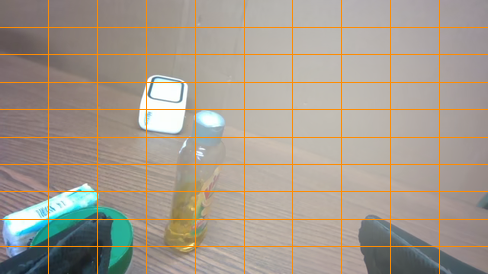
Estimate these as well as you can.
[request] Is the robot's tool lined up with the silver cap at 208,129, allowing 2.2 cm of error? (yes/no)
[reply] no
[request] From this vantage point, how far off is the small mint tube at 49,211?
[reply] 23.2 cm
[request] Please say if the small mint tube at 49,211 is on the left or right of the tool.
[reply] left
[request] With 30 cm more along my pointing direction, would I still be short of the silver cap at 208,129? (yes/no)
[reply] no
